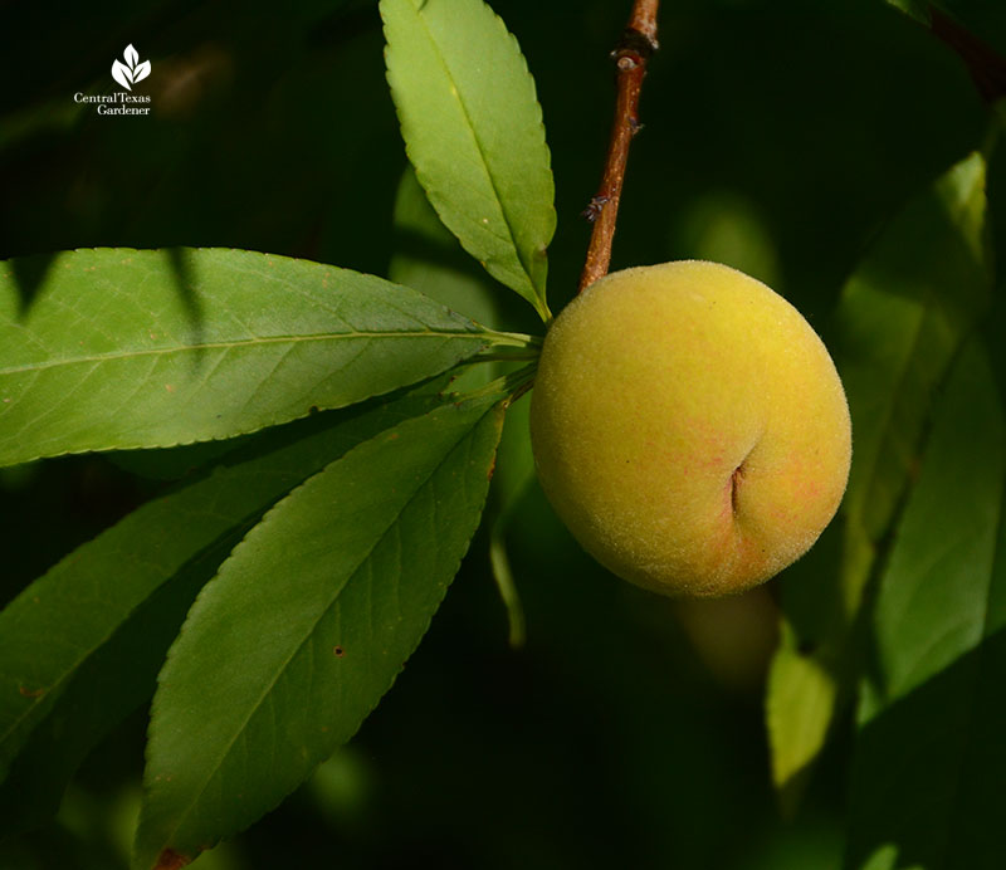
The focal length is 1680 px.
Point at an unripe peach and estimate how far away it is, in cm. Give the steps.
Location: (689, 426)
Endpoints: (606, 275), (770, 575)
Span in pixels = √((770 - 606)² + (575 - 275)²) = 342 px
Actual span ≈ 5.3 cm
Distance = focal length · actual span / span in pixels = 1680 · 5.3 / 342 = 26.0 cm
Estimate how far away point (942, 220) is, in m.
0.356
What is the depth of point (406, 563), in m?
0.270
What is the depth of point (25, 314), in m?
0.266
